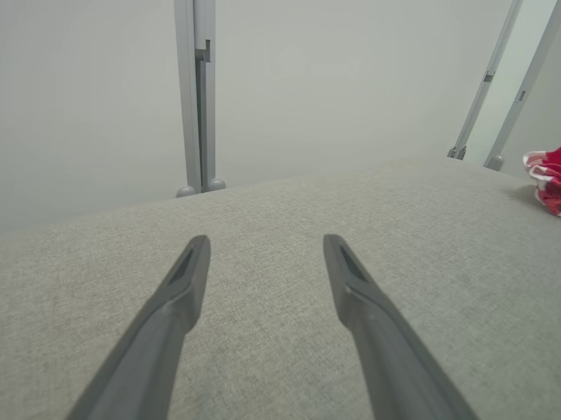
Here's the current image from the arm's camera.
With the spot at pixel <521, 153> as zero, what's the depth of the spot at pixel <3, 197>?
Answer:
around -0.519 metres
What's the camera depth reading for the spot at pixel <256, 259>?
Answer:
around 0.201 metres
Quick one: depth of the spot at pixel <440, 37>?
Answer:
around 0.805 metres
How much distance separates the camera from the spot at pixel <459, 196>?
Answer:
around 0.345 metres
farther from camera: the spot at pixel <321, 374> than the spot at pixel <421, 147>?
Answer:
no
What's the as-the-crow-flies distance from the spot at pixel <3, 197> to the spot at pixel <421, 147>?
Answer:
around 1.094 metres
